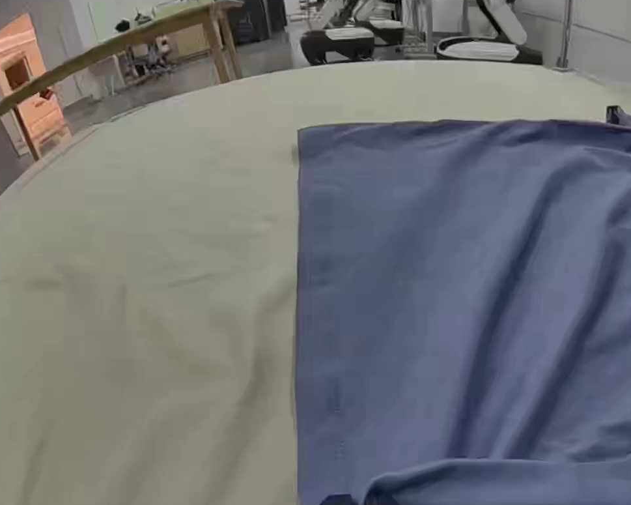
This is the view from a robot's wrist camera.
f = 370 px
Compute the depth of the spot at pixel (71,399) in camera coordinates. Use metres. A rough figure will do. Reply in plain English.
Seen from the camera, the spot at pixel (71,399) lies at a depth of 0.19 m.
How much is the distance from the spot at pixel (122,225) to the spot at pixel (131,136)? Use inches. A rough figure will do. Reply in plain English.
The segment joining the spot at pixel (122,225) and the spot at pixel (131,136) has a length of 17 in.
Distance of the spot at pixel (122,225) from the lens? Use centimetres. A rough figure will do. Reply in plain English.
Along the camera's viewing axis, the spot at pixel (122,225) is 36 cm out.
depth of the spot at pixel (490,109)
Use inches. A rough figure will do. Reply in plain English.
From the viewpoint of this photo, the spot at pixel (490,109) is 20 in away.
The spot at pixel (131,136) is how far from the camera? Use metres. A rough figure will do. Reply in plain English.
In this image, the depth of the spot at pixel (131,136) is roughly 0.70 m.
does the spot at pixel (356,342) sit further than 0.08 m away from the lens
Yes.
